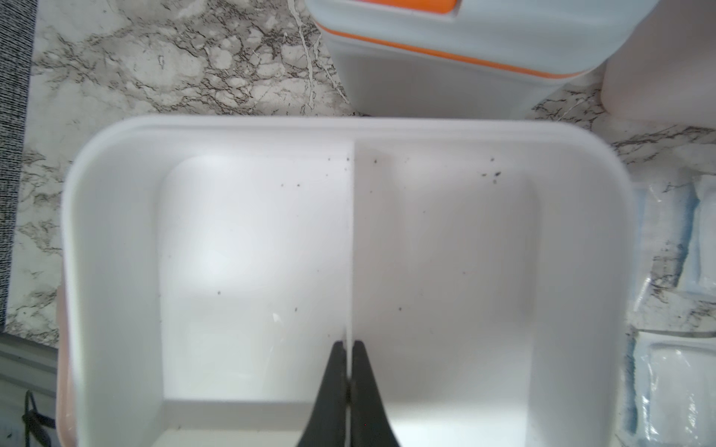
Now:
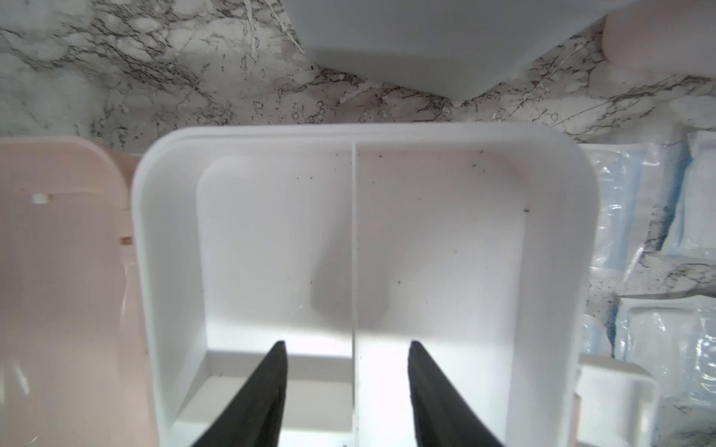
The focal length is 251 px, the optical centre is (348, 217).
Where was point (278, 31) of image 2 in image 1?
[330, 87]
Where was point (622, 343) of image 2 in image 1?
[644, 380]
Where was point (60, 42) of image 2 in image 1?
[178, 94]
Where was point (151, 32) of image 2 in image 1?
[240, 87]
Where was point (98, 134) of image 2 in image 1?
hidden
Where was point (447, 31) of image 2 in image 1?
[451, 93]
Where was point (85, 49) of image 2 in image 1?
[194, 98]
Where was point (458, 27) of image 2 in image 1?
[457, 90]
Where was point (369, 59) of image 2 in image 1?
[397, 109]
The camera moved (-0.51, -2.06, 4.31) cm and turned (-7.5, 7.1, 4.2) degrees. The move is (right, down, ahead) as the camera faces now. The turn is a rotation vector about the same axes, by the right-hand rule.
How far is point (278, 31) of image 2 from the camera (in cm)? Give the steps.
Match in image 1: (330, 87)
Lens distortion: small, but non-square pixels can throw off triangulation
Depth by eye ≈ 20.9 cm
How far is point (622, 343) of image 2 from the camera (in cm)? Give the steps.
Match in image 1: (644, 380)
Lens distortion: small, but non-square pixels can throw off triangulation
Depth by eye ≈ 21.9 cm
